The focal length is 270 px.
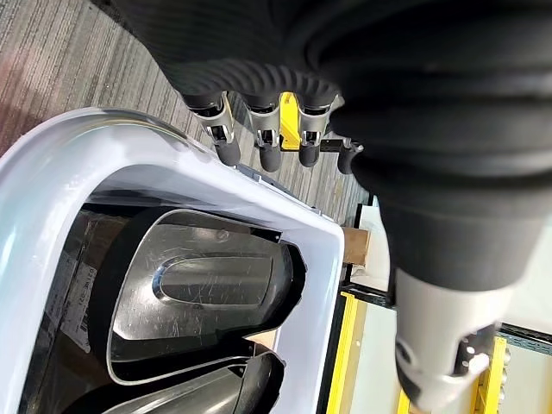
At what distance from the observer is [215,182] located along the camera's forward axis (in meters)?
0.169

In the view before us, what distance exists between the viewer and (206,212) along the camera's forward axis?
24.7 cm

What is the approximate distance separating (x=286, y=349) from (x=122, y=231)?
335mm

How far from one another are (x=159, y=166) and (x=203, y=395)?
0.866 feet

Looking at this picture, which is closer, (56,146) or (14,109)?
(56,146)

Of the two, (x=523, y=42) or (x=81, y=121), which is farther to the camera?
(x=81, y=121)

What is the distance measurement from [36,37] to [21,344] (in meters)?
0.554

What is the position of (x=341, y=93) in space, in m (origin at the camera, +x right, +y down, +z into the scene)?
(0.014, -0.029, 0.061)

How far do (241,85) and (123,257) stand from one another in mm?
145

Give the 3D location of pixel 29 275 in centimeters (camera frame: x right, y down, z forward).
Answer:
(-9.0, 1.9, 9.6)

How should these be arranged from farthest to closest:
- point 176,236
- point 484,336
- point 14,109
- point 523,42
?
point 14,109 > point 176,236 > point 484,336 > point 523,42

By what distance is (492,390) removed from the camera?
1.054m

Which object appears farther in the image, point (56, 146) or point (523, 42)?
point (56, 146)

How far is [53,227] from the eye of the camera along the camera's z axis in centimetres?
10.0

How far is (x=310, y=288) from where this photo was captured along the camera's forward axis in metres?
0.441

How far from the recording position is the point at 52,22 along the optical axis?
43.4cm

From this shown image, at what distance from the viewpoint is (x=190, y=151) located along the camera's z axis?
0.498ft

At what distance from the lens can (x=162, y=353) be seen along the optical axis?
0.231 m

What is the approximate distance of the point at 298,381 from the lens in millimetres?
419

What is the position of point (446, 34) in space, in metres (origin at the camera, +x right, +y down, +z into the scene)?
(0.025, -0.029, 0.041)

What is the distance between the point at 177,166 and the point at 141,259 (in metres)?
0.104

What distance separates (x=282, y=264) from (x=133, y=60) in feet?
1.685

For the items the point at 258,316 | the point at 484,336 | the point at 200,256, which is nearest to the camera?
the point at 484,336
